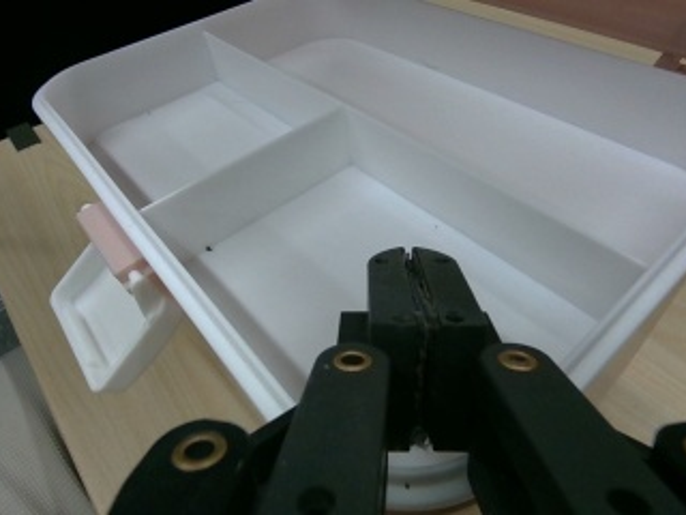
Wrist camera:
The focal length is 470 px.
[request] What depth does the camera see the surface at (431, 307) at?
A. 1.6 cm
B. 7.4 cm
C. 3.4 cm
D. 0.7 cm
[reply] B. 7.4 cm
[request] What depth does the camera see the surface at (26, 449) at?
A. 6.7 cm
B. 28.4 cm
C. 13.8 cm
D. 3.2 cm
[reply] B. 28.4 cm
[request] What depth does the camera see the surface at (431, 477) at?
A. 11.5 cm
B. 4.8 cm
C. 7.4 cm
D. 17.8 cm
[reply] C. 7.4 cm
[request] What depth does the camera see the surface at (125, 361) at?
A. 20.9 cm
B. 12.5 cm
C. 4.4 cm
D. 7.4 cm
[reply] B. 12.5 cm
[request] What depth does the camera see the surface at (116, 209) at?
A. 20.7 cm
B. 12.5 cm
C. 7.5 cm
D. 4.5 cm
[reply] B. 12.5 cm
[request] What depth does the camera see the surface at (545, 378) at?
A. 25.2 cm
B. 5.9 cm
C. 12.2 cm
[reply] B. 5.9 cm
